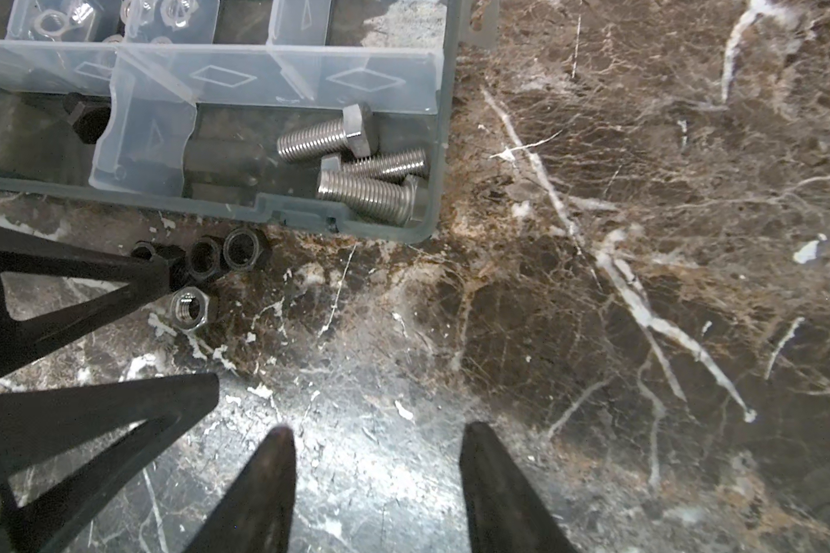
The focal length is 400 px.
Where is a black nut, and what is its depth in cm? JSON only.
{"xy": [245, 246], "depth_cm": 21.2}
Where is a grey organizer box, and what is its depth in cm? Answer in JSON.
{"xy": [205, 99], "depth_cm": 22.6}
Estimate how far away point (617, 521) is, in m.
0.162
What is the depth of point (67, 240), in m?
0.242
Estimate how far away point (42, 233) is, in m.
0.246
